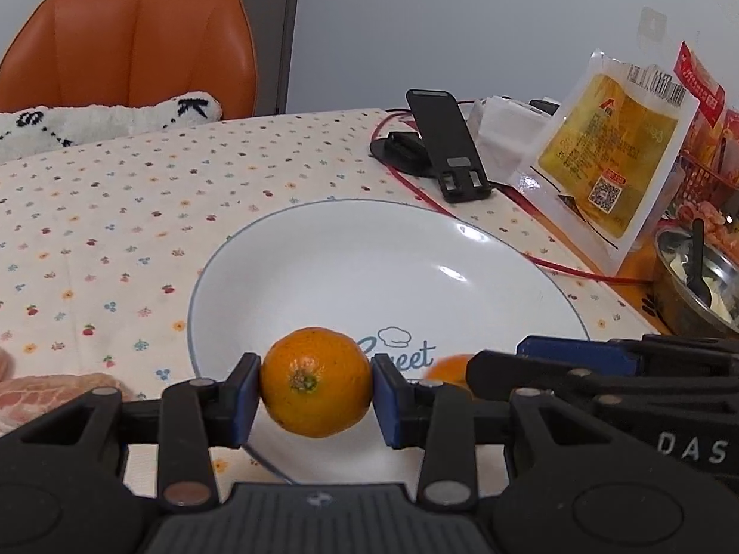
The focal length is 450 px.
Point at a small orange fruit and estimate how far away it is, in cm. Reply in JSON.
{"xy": [314, 375], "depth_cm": 13.2}
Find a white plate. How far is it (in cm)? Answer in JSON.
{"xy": [417, 283], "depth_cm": 27.0}
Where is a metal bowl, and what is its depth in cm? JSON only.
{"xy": [682, 310], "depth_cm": 25.5}
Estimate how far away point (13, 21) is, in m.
1.07
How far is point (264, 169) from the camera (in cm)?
38.8
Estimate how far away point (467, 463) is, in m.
0.07
